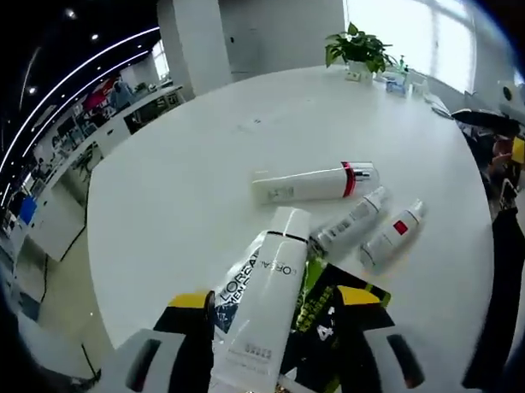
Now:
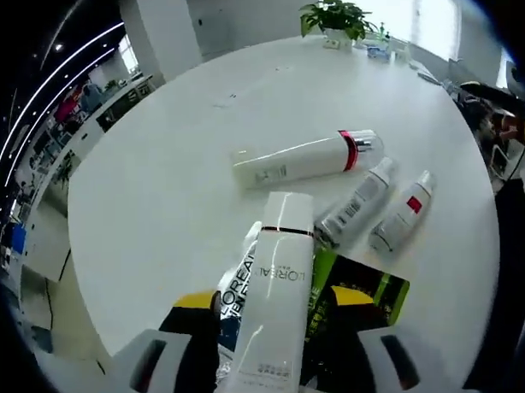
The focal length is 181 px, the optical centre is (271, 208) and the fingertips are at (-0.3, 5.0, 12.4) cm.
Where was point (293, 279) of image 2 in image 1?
[287, 273]
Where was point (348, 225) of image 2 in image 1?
[337, 239]
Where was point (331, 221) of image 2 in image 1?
[324, 235]
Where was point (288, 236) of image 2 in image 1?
[289, 240]
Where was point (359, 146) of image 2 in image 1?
[357, 176]
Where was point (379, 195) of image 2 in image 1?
[369, 217]
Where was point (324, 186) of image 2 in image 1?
[324, 208]
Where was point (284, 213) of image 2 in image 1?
[286, 223]
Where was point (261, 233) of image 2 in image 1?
[267, 237]
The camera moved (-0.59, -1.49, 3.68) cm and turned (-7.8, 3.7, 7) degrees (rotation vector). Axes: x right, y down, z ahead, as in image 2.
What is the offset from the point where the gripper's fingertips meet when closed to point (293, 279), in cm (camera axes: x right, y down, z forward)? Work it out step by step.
In image 1: (287, 273)
Lens distortion: small
Without the rotation = (287, 273) rotated by (7.8, -3.7, -7) degrees = (281, 245)
Shift in y = 245 − 279 = -34 px
Pixels from centre = 245 − 208 = 37 px
Depth = (focal length × move down − pixels from centre × move ahead) ÷ shift = (181 × (-1.49) − 37 × 3.68) ÷ (-34) = (-269.69 − 136.16) ÷ (-34) = -405.85 ÷ (-34) = 11.9 cm
Right of the camera ≈ 1.5 cm
Down from the camera ≈ 4.9 cm
From the fingertips = (right, down, depth) − fingertips = (1.5, 4.9, 11.9) − (-0.3, 5.0, 12.4) = (1.8, -0.1, -0.5) cm
If I closed now, would that point be between the fingertips? yes
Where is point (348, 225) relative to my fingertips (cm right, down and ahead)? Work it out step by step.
In image 1: (337, 239)
Lens distortion: small
Without the rotation = (337, 239) rotated by (7.8, -3.7, -7) degrees = (325, 206)
Shift in x = 325 − 348 = -23 px
Pixels from centre = 325 − 271 = 54 px
Depth = (focal length × move right − pixels from centre × move ahead) ÷ shift = (181 × (-0.59) − 54 × 3.68) ÷ (-23) = (-106.79 − 198.72) ÷ (-23) = -305.51 ÷ (-23) = 13.3 cm
Right of the camera ≈ 6.1 cm
Down from the camera ≈ 1.4 cm
From the fingertips = (right, down, depth) − fingertips = (6.1, 1.4, 13.3) − (-0.3, 5.0, 12.4) = (6.4, -3.6, 0.9) cm
If I closed now, would that point be between the fingertips? no
